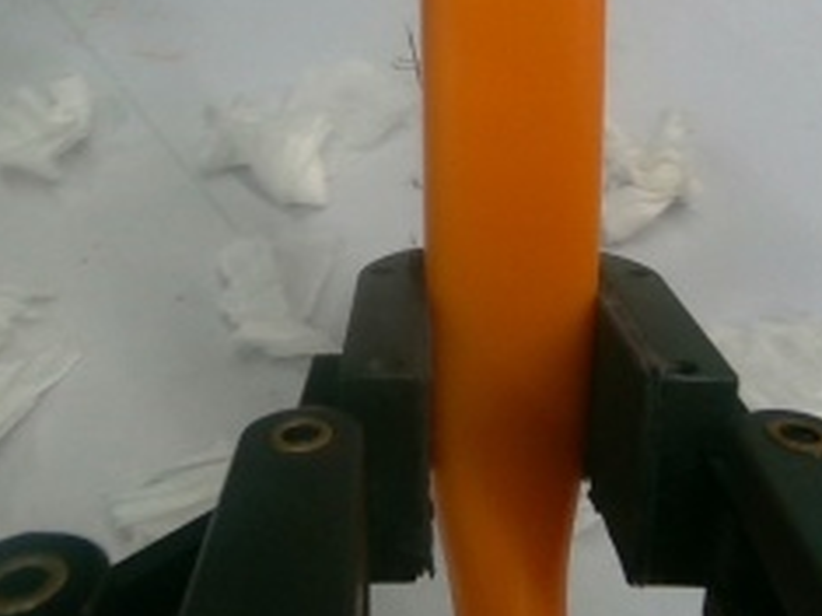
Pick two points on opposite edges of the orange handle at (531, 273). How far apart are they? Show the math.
True size ≈ 2.0 cm
Endpoints: (428, 273), (596, 273)
Size in pixels = 596 - 428 = 168 px
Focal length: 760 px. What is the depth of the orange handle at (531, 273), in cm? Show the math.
Depth = focal length * true size / size in pixels = 760 * 2.0 / 168 = 9.0 cm
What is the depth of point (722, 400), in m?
0.075
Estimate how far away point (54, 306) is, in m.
0.236
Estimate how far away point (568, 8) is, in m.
0.086
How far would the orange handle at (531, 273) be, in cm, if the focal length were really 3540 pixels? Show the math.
Depth = focal length * true size / size in pixels = 3540 * 2.0 / 168 = 42.1 cm
